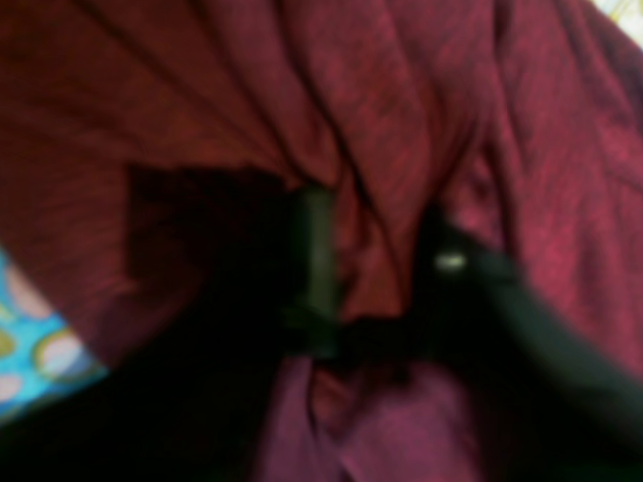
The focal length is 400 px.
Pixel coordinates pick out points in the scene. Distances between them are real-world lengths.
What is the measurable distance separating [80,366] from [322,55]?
94 millimetres

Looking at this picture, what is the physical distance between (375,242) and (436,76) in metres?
0.045

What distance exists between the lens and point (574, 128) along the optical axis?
106 millimetres

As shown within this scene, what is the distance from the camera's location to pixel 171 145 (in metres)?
0.098

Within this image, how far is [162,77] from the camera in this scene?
0.095 m

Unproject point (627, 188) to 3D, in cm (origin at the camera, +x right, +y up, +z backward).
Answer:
(9.6, 1.6, -11.3)

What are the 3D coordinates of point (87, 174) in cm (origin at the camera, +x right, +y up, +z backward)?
(-5.3, 1.5, -9.7)

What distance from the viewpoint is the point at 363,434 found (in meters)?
0.109

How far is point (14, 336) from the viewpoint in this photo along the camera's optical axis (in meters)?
0.111

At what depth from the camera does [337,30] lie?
93mm

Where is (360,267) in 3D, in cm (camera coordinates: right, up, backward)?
(1.1, -0.7, -10.4)

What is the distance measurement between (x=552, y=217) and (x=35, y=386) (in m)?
0.147

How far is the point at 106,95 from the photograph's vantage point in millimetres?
96

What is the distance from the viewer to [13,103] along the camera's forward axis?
3.68 inches

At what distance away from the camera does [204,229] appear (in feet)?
0.334

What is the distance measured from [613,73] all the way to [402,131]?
70 mm

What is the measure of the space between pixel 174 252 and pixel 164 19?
0.173ft
